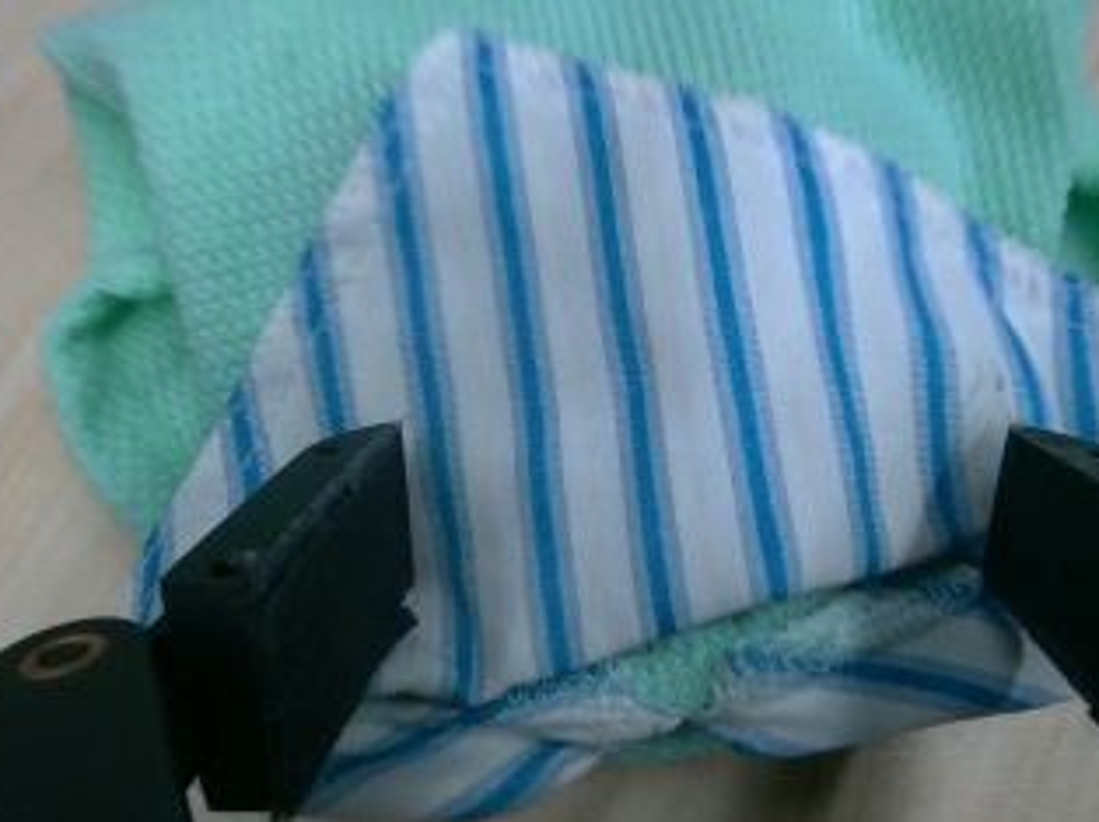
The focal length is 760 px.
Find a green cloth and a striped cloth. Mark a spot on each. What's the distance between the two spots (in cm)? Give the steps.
Green cloth: pixel (222, 89), depth ≈ 11.4 cm
Striped cloth: pixel (701, 344), depth ≈ 9.3 cm
Gap in the image plane ≈ 8.1 cm
Depth gap = 11.4 - 9.3 = 2.1 cm
Straight-line distance = √(gap in the image plane² + depth gap²) = √(8.1² + 2.1²) = 8.4 cm
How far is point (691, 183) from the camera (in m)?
0.094
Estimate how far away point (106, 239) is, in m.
0.122
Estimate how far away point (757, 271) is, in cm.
9.4
